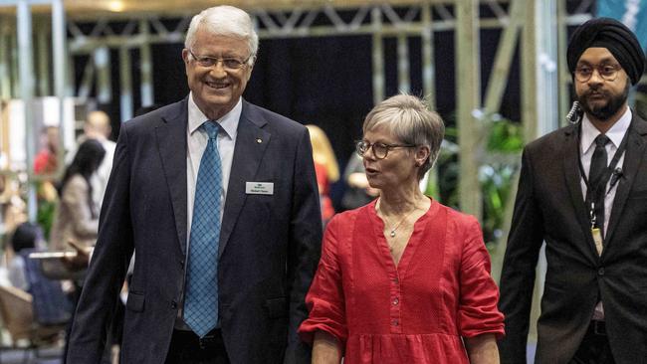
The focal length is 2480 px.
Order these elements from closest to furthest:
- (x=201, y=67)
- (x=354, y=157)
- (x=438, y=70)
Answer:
(x=201, y=67) → (x=354, y=157) → (x=438, y=70)

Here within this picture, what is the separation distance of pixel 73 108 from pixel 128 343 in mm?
13349

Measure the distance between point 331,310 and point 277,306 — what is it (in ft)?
0.67

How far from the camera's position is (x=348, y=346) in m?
6.76

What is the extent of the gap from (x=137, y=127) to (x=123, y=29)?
17811mm

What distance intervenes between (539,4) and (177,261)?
9352 millimetres

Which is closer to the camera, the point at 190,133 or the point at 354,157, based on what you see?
the point at 190,133

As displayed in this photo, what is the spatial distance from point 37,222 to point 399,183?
14.9 metres

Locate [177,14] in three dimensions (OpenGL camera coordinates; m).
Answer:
(-1.37, 1.57, -23.31)

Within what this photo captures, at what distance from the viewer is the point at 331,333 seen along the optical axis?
675 centimetres

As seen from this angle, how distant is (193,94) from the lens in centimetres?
700

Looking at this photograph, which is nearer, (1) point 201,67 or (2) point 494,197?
(1) point 201,67

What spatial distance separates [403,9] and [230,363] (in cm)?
1769

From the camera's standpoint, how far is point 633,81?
7.66m

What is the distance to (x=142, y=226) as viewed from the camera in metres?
6.90

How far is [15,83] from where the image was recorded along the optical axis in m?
24.0

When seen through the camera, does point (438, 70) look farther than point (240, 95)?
Yes

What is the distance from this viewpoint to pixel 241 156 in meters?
6.92

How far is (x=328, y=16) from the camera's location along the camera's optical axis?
23954mm

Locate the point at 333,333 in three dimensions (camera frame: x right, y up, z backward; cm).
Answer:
(3, -41, -675)

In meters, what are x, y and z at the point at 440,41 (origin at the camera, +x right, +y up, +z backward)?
(1.13, 1.36, -24.07)

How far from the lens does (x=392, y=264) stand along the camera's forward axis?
6752 millimetres

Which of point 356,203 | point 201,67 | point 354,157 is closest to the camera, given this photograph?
point 201,67
